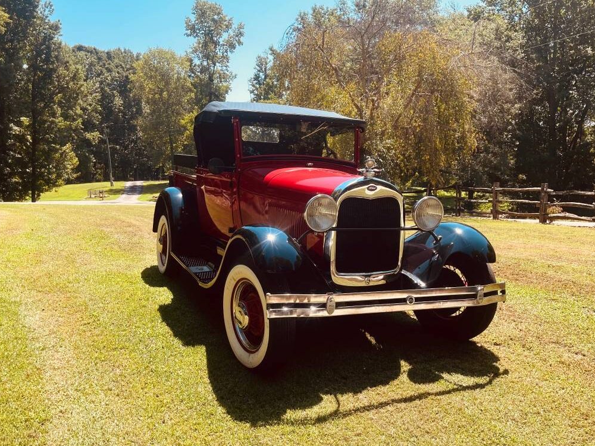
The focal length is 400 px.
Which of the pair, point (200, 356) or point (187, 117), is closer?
point (200, 356)

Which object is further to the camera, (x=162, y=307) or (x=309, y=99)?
(x=309, y=99)

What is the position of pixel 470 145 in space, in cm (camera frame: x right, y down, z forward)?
(685, -308, 1592)

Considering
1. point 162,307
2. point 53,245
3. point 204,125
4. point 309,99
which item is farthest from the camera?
point 309,99

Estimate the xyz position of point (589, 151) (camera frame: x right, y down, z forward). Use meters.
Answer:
(19.21, -4.67, 26.33)

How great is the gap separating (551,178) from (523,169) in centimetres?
171

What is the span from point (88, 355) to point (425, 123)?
1407 cm

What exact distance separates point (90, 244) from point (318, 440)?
6447 millimetres

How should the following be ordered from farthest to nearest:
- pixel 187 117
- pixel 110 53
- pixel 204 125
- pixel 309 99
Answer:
pixel 110 53 > pixel 187 117 > pixel 309 99 > pixel 204 125

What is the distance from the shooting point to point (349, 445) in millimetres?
2432

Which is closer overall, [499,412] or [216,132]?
[499,412]

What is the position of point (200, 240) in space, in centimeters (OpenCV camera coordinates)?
(-129, 23, 535)

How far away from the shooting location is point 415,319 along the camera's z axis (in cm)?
448

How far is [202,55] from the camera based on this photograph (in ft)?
140

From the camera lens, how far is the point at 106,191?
4315 cm

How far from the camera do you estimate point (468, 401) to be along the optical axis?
2.89 meters

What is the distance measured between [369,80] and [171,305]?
13620mm

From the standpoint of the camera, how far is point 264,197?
13.3 feet

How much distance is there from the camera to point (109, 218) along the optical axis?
11391 mm

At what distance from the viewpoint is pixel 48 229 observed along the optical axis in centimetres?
867

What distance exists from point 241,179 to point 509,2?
30.7 metres

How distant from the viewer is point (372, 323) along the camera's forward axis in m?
4.31

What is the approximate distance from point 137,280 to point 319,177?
312cm
